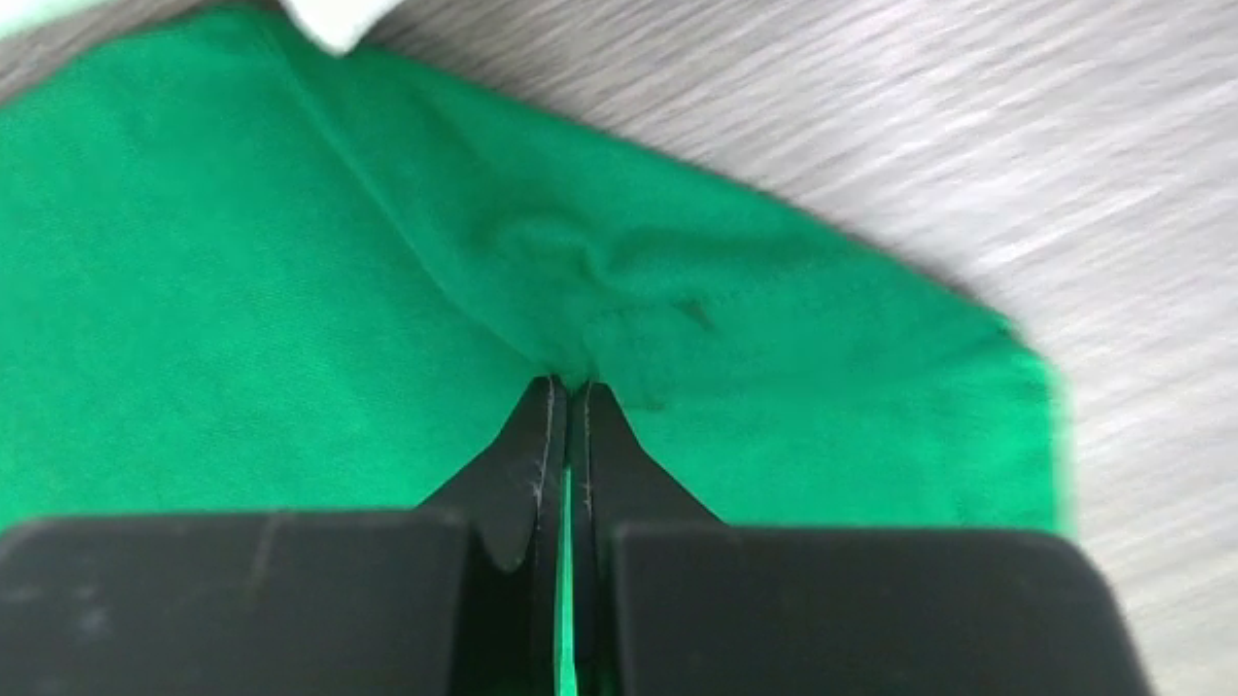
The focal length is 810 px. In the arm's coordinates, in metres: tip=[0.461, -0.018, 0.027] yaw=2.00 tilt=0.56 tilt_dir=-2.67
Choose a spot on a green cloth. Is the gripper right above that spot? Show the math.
Green cloth: at (246, 270)
Spot straight below the gripper: (572, 386)
Error right in the picture: about -0.061 m
Error up in the picture: about 0.023 m
Picture right, in the arm's axes = (cos(yaw), sin(yaw)) = (cos(2.00), sin(2.00)) = (-0.416, 0.909)
Picture up, in the arm's axes = (-sin(yaw), cos(yaw)) = (-0.909, -0.416)
Move = error right * picture right + error up * picture up = -0.061 * (-0.416, 0.909) + 0.023 * (-0.909, -0.416) = (0.004, -0.065) m
New position = tip + move = (0.461, -0.018) + (0.004, -0.065) = (0.465, -0.083) m
Length of the move = sqrt(0.004^2 + (-0.065)^2) = 0.065 m
Lined up (within 0.02 m)? 0.065 >= 0.02, so no
